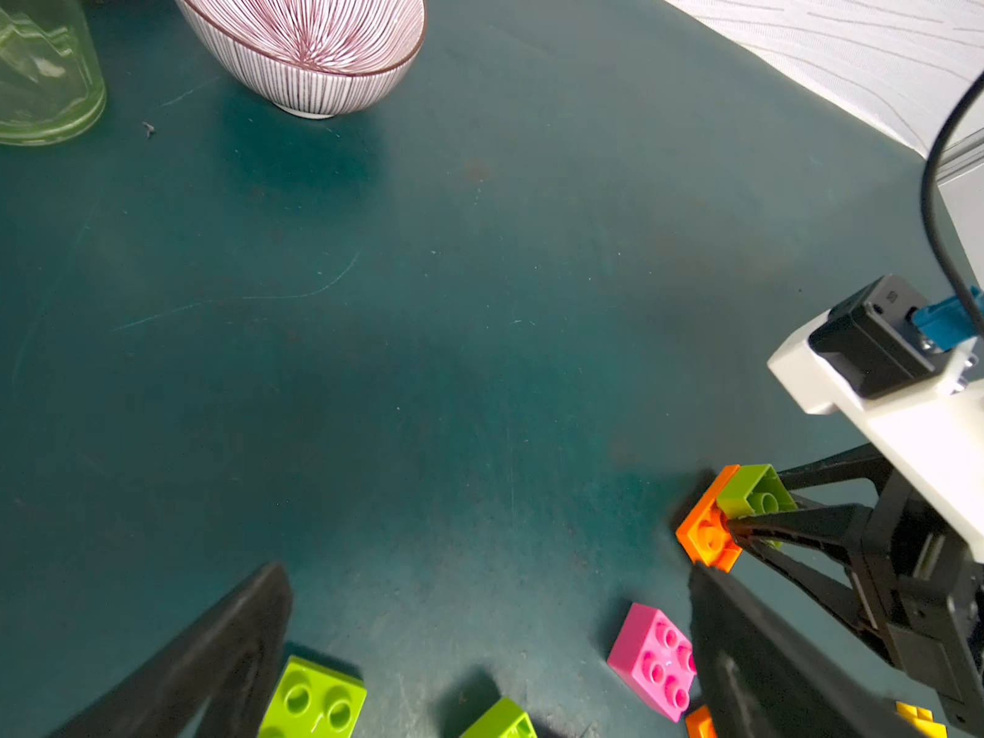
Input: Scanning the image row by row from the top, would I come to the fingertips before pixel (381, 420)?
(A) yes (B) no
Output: (B) no
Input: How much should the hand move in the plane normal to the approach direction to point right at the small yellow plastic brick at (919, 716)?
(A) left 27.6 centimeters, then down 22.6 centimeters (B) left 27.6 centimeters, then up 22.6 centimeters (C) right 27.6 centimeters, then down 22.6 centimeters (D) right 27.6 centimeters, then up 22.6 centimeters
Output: (C) right 27.6 centimeters, then down 22.6 centimeters
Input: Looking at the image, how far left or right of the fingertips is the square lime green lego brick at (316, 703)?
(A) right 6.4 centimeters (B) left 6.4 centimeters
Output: (B) left 6.4 centimeters
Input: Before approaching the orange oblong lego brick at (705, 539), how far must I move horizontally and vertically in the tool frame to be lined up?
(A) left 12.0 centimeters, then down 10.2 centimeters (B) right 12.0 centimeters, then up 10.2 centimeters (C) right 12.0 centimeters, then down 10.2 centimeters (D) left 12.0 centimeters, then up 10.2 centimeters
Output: (C) right 12.0 centimeters, then down 10.2 centimeters
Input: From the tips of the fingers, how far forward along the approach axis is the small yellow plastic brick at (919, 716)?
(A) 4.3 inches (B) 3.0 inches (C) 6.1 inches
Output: (B) 3.0 inches
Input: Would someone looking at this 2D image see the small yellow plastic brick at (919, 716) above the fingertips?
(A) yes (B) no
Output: (B) no
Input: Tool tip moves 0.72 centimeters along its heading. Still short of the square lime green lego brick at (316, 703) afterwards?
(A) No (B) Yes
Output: (B) Yes
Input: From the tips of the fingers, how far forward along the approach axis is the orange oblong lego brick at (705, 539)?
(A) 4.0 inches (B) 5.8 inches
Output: (A) 4.0 inches
